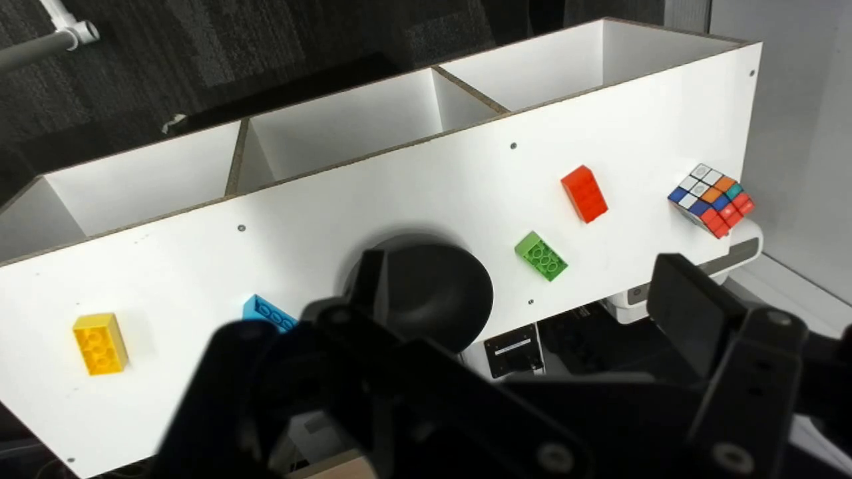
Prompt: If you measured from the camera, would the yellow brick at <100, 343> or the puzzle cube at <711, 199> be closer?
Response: yellow brick

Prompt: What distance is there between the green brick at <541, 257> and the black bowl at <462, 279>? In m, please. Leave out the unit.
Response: 0.132

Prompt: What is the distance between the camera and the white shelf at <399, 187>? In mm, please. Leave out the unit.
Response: 521

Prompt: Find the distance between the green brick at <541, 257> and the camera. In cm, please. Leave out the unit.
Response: 62.1

